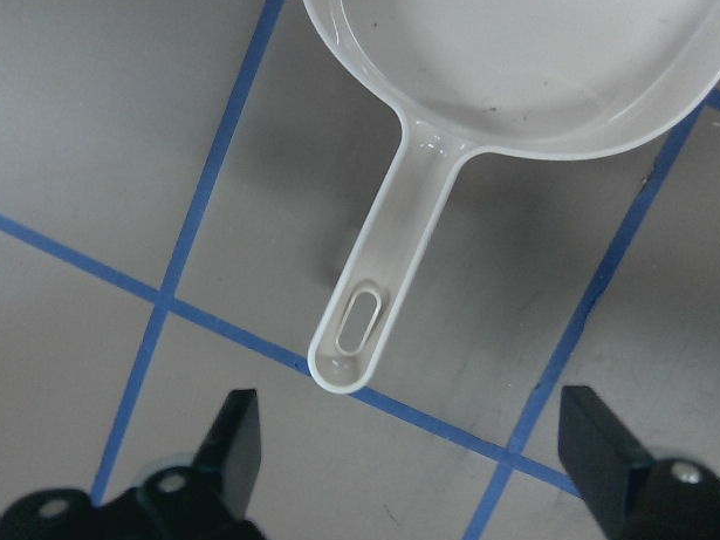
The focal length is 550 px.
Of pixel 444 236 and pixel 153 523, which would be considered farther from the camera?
pixel 444 236

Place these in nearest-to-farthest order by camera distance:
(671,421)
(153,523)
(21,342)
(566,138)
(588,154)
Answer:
(153,523) → (588,154) → (566,138) → (671,421) → (21,342)

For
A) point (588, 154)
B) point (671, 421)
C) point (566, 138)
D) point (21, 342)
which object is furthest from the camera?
point (21, 342)

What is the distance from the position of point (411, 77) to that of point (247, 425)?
23.4 cm

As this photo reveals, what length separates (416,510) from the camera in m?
0.352

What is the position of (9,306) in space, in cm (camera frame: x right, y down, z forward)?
(-23.0, 2.4, 36.3)

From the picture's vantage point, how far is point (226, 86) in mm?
324

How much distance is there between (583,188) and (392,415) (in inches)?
6.99

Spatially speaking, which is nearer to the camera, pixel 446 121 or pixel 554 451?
pixel 446 121

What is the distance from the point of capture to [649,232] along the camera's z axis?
1.011ft

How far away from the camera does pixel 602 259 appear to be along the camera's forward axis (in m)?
0.314

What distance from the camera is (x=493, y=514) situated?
0.346 m

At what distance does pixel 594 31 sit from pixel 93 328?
35.0cm

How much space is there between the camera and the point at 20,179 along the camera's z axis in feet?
1.144

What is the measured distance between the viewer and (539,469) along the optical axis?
33.8 cm

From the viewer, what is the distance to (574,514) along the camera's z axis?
1.115ft

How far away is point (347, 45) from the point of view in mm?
305

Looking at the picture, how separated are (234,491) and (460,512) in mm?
269

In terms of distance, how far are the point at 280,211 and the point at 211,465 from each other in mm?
235

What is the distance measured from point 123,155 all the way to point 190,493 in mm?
289

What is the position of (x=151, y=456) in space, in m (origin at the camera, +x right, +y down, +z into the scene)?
(-0.139, 0.124, 0.368)

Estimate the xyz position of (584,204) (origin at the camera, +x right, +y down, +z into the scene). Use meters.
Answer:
(0.128, -0.038, 0.310)
